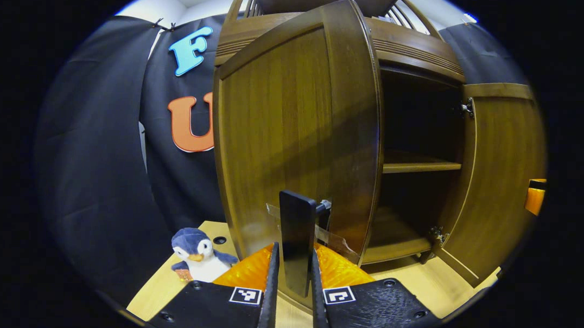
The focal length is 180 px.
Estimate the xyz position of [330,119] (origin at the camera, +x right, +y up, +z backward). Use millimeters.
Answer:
(30, 39, -129)

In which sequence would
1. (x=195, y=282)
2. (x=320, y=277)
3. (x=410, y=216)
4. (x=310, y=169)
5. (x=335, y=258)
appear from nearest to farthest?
(x=195, y=282), (x=320, y=277), (x=335, y=258), (x=310, y=169), (x=410, y=216)

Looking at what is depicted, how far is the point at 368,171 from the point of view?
11.3cm

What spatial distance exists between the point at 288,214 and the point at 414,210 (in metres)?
0.56

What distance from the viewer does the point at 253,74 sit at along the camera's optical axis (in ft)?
0.61

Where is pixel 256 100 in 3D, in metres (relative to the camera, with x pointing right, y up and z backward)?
(-0.042, 0.086, -0.192)

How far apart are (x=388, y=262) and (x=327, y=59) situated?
1.922 ft

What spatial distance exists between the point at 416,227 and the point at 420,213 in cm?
5.6

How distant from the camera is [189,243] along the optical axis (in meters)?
0.30

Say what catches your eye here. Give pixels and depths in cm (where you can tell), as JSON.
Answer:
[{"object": "shoe cabinet", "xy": [412, 52]}, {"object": "pale wooden floor board", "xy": [428, 288]}, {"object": "plush penguin", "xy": [197, 252], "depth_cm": 30.0}]

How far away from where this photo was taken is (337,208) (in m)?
0.14

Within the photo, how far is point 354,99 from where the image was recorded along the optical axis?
4.32 inches

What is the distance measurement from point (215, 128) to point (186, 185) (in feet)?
1.97

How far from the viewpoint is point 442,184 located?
1.105 ft

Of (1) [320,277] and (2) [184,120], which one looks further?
(2) [184,120]

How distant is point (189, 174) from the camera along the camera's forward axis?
2.313 feet

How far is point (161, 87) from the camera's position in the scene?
60.1 centimetres

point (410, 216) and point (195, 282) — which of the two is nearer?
point (195, 282)
